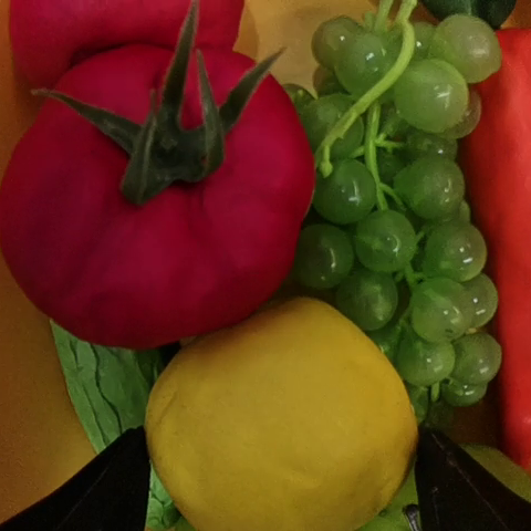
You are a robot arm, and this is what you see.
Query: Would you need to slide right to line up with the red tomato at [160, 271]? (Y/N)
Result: N.
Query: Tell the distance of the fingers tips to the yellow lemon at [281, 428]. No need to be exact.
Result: 2 centimeters.
